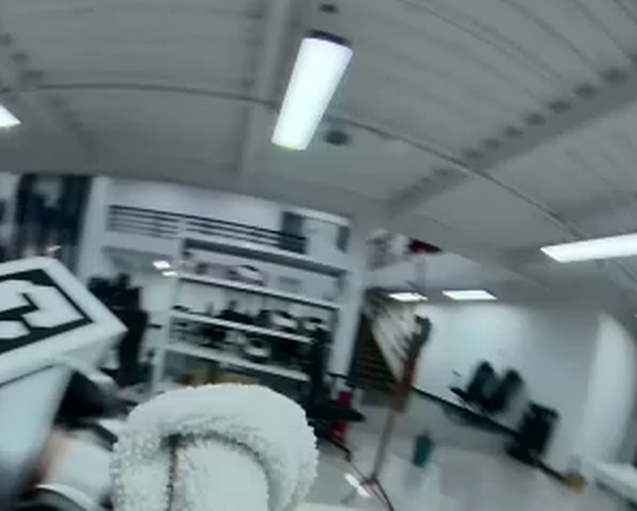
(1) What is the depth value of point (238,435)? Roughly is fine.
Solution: About 0.07 m.
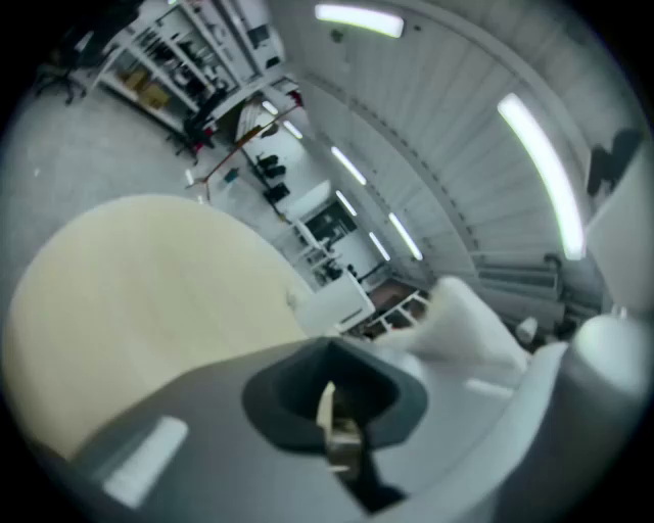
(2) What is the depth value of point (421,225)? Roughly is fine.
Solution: About 3.07 m.
